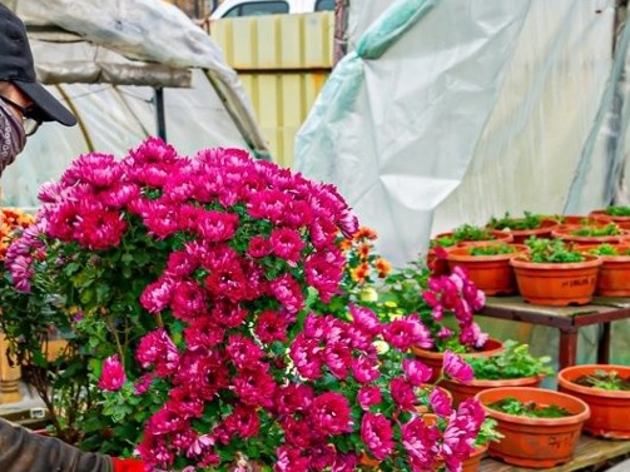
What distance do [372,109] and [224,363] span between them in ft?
9.44

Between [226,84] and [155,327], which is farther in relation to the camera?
[226,84]

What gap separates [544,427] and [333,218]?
65.4 inches

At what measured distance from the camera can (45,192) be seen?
7.20 feet

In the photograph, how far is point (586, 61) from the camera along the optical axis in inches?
219

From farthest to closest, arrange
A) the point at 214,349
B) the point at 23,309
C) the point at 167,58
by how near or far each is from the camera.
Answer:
the point at 167,58
the point at 23,309
the point at 214,349

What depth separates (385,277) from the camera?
161 inches

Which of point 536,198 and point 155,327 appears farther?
point 536,198

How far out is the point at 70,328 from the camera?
92.7 inches

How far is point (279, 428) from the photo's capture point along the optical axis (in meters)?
1.94

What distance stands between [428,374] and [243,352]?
0.66 metres

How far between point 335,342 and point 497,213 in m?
3.54

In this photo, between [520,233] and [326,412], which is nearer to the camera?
[326,412]

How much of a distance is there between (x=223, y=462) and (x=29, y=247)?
2.57 ft

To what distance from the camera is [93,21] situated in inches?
249

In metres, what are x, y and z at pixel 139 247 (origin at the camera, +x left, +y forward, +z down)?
(0.34, 2.07, 0.02)

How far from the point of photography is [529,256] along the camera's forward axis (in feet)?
14.4

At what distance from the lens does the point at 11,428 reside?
1618 mm

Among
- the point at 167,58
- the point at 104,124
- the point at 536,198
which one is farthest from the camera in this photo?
the point at 104,124

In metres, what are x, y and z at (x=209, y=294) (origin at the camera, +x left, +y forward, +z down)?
(0.19, 1.92, 0.10)

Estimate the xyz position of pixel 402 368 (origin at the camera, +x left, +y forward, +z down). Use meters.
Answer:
(-0.20, 2.50, 0.31)

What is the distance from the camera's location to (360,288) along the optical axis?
3.74 metres

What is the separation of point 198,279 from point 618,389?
96.2 inches
